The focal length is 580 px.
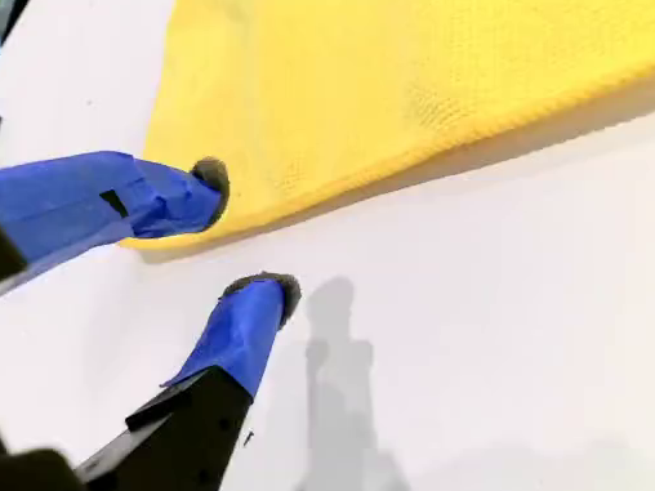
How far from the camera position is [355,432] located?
15.9 cm

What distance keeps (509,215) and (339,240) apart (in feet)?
0.184

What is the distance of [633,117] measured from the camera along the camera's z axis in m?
0.125

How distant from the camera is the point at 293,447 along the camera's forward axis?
0.568ft

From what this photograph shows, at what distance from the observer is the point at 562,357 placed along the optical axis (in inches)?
4.94

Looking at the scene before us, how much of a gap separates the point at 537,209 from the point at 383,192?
4.9 cm

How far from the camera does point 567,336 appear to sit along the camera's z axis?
126mm

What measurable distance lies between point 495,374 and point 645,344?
3.2 cm

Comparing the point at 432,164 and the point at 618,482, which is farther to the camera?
the point at 432,164

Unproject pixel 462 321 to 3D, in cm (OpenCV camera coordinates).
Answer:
(3.3, 1.9, 14.4)

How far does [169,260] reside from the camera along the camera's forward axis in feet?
0.799

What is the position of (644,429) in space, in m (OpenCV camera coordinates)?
(0.060, 0.035, 0.113)

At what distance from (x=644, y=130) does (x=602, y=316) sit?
0.131 feet

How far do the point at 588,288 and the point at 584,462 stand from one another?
3.5 cm

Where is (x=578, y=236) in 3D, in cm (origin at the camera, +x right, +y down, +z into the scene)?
(5.5, -0.2, 12.8)

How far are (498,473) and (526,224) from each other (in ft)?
0.183

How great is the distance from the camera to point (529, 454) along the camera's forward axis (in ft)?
0.415

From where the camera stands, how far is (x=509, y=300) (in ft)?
0.447

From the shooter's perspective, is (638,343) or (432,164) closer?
(638,343)

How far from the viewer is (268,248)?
0.200 metres
